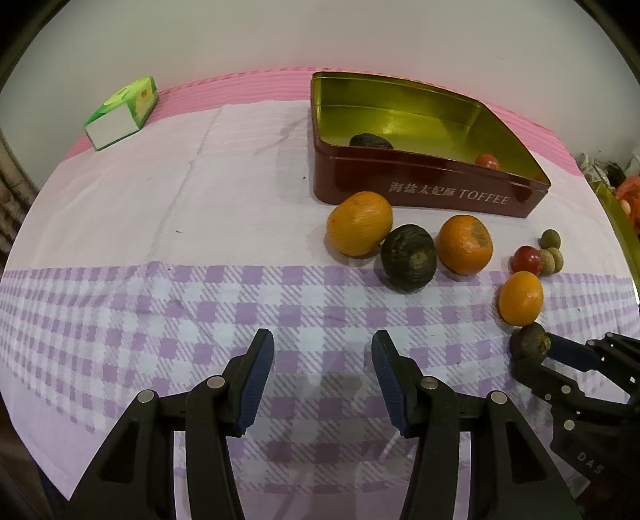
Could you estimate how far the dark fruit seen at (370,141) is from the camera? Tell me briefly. That's 7 inches.
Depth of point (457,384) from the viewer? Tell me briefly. The depth is 5 inches.
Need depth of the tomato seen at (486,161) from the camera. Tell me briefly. It's 7 inches away.
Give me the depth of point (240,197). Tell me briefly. It's roughly 7 inches from the lens.
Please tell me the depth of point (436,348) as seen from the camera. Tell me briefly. Looks like 5 inches.
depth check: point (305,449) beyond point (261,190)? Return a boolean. False
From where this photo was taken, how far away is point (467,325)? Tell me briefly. Point (467,325) sits about 5 inches away.
